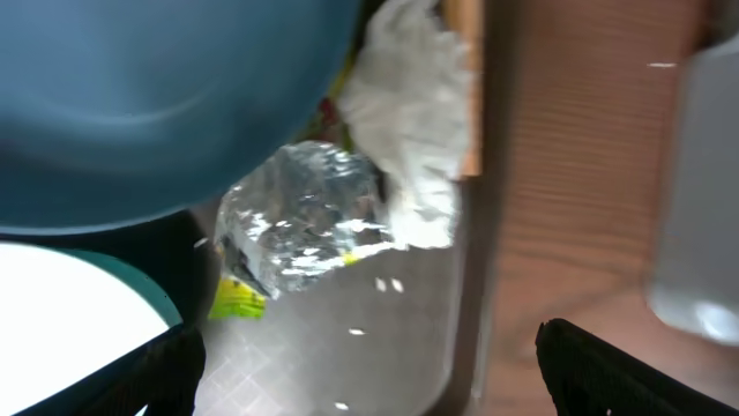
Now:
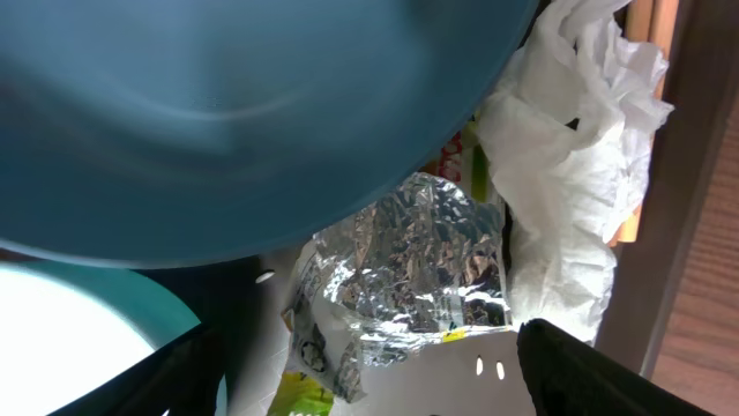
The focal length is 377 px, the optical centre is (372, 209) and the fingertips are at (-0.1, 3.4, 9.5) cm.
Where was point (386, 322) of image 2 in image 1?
[300, 258]
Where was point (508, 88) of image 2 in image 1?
[357, 74]
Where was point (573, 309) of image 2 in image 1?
[432, 224]
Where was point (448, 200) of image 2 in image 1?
[332, 161]
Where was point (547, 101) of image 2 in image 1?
[385, 80]
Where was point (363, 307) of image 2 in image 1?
[280, 249]
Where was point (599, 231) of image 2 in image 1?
[443, 168]
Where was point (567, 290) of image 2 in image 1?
[425, 212]
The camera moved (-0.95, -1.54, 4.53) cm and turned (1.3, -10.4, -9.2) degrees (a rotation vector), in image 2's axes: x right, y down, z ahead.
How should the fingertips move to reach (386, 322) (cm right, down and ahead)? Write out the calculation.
Match in image 1: (300, 258)
Lens distortion: small
Corrected for the turn = (300, 258) rotated by (-1.3, 10.4, 9.2) degrees = (361, 259)
Parallax in y = 259 - 322 = -63 px
Pixels from centre = 259 - 209 = 50 px
Depth = (focal length * move down - pixels from centre * move ahead) / parallax = (377 * (-1.54) - 50 * 4.53) / (-63) = (-580.58 - 226.5) / (-63) = -807.08 / (-63) = 12.8 cm
Right of the camera = (x - centre x) * depth / focal length = (386 - 372) * 12.8 / 377 = 0.5 cm
Down from the camera = (y - centre y) * depth / focal length = (322 - 209) * 12.8 / 377 = 3.8 cm
Offset = (right, down, depth) - fingertips = (0.5, 3.8, 12.8) - (-0.1, 3.4, 9.5) = (0.6, 0.4, 3.3) cm
Between the fingers? no
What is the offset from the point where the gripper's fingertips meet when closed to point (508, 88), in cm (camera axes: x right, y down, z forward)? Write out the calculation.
Match in image 1: (357, 74)
Lens distortion: small
Corrected for the turn = (357, 74) rotated by (-1.3, 10.4, 9.2) degrees = (447, 87)
Parallax in x = 447 - 508 = -61 px
Pixels from centre = 447 - 372 = 75 px
Depth = (focal length * move right - pixels from centre * move ahead) / parallax = (377 * (-0.95) - 75 * 4.53) / (-61) = (-358.15 - 339.75) / (-61) = -697.9 / (-61) = 11.4 cm
Right of the camera = (x - centre x) * depth / focal length = (508 - 372) * 11.4 / 377 = 4.1 cm
Down from the camera = (y - centre y) * depth / focal length = (88 - 209) * 11.4 / 377 = -3.7 cm
Offset = (right, down, depth) - fingertips = (4.1, -3.7, 11.4) - (-0.1, 3.4, 9.5) = (4.2, -7.1, 1.9) cm
Between the fingers? no
